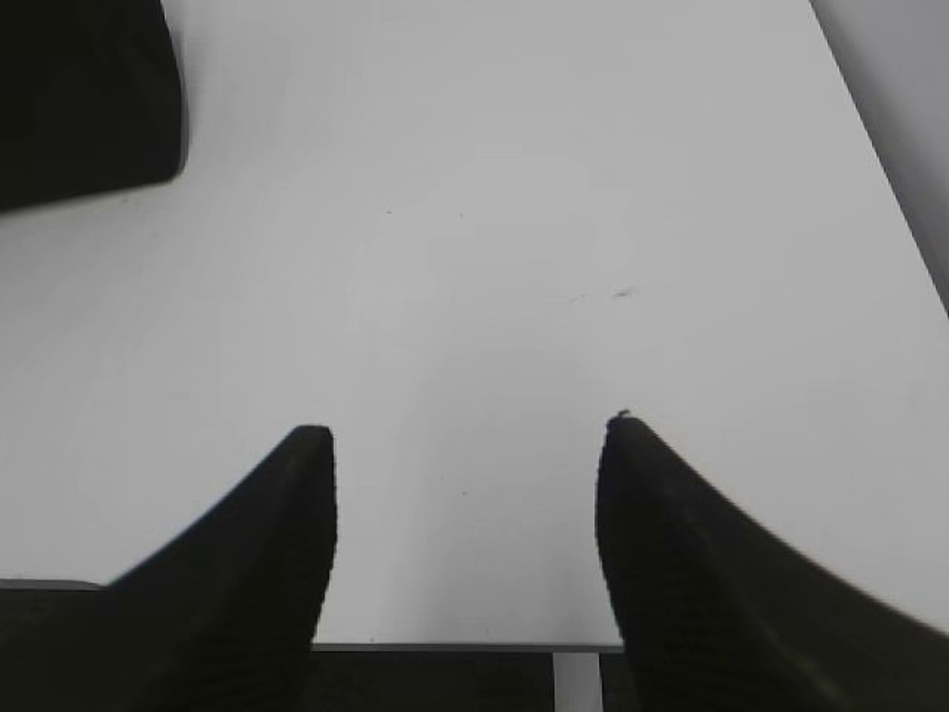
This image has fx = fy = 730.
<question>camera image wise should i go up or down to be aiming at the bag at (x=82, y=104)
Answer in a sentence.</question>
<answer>The answer is up.</answer>
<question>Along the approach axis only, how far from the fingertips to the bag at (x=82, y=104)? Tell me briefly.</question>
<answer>Around 30.1 cm forward.</answer>
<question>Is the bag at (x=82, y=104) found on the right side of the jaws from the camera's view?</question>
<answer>no</answer>
